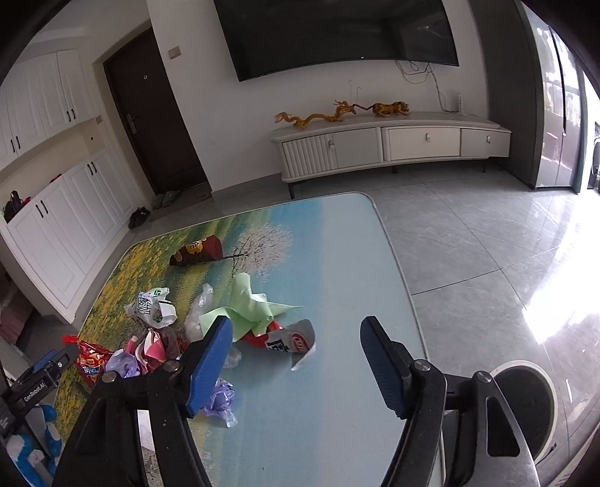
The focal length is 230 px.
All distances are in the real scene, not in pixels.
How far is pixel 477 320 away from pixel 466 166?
1.423m

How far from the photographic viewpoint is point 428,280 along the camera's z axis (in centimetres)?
76.2

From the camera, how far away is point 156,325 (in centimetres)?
22.3

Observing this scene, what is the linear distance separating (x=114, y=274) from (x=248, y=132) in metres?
1.324

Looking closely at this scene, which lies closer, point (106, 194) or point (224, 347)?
point (224, 347)

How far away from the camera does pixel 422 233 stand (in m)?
0.947

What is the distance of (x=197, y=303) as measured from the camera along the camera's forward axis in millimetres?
240

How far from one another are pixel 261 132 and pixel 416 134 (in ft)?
3.328

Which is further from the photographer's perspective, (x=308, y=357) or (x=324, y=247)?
(x=324, y=247)

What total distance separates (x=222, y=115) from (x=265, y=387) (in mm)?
1626

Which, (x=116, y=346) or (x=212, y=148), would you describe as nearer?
(x=116, y=346)

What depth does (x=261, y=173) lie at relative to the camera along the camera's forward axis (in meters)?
1.598

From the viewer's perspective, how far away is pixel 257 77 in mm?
1109

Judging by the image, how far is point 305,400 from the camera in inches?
6.79

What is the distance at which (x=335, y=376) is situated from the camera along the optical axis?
0.601ft

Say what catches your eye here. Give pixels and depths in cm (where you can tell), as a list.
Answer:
- round white-rimmed bin (525,404)
- grey-red wrapper (296,343): 18.7 cm
- wall TV (337,33)
- red bag (89,361)
- white TV cabinet (390,144): 119.1 cm

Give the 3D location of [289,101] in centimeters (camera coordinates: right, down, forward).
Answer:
(-4.4, -102.9, 123.1)

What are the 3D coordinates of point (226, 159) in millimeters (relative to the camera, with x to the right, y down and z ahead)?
(-511, -742, 1522)
